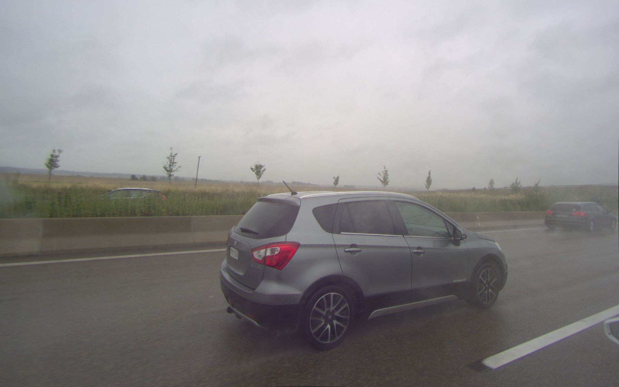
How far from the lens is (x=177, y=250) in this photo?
7.92 feet

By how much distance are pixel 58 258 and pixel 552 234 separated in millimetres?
18707

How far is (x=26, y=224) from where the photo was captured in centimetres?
764

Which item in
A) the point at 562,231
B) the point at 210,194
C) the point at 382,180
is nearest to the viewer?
the point at 210,194

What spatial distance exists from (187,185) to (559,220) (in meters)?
28.4

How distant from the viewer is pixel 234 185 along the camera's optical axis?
1312 inches

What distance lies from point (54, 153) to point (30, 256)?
2611 centimetres

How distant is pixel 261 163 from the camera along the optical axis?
1467 inches

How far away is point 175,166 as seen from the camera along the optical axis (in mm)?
32346

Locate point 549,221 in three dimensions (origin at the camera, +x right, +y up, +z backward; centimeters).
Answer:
(1096, -113, -1465)

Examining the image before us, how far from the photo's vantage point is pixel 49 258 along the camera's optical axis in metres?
7.85

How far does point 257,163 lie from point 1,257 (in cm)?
2923

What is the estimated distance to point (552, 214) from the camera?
1456cm

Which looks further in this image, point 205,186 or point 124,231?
point 205,186

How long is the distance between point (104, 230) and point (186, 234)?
7.16 meters

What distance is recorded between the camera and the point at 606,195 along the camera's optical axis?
95.8 feet

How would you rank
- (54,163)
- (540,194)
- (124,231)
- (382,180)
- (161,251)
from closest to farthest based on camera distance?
(161,251) → (124,231) → (540,194) → (54,163) → (382,180)

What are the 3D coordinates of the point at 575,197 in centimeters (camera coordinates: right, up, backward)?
(2108, -14, -2539)

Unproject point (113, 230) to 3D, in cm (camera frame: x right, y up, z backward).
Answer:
(-533, -89, -853)

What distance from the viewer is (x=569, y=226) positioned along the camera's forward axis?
47.8ft

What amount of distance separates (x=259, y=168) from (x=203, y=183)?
7.26 meters

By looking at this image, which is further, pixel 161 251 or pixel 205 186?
pixel 205 186
